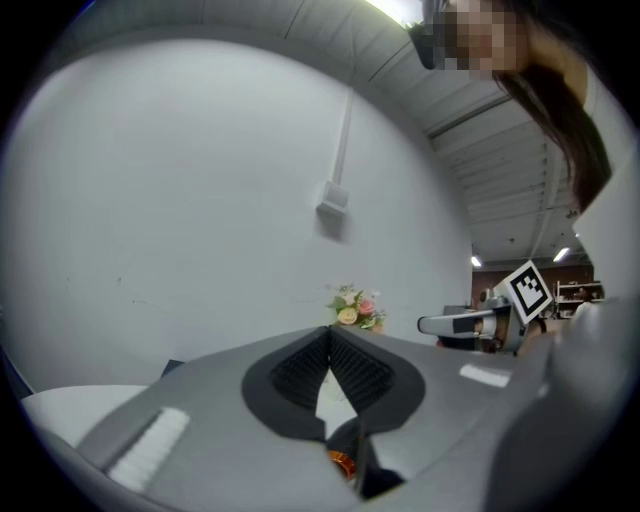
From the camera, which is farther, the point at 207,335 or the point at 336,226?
the point at 336,226

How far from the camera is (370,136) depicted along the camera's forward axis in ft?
1.988

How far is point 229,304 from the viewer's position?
317 millimetres

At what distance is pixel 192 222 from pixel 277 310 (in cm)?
30.4

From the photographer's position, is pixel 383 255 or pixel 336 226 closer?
pixel 336 226

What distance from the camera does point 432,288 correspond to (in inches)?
28.98

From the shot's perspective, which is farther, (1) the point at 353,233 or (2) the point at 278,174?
(1) the point at 353,233

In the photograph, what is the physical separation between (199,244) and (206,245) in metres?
0.017

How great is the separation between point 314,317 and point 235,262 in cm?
25.8

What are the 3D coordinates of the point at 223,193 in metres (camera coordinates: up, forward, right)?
(0.155, 0.328, -0.247)

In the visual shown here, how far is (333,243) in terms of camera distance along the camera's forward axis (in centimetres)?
45.9

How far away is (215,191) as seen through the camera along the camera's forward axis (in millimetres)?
319

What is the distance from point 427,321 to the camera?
0.171 metres

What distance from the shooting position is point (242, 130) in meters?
0.352

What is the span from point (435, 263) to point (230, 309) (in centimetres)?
100.6

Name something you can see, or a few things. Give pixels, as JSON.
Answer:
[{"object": "copper nozzle", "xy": [342, 464]}]

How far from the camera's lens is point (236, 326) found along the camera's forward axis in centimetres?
31.8

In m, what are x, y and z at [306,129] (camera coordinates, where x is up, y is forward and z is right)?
(0.450, 0.450, -0.052)
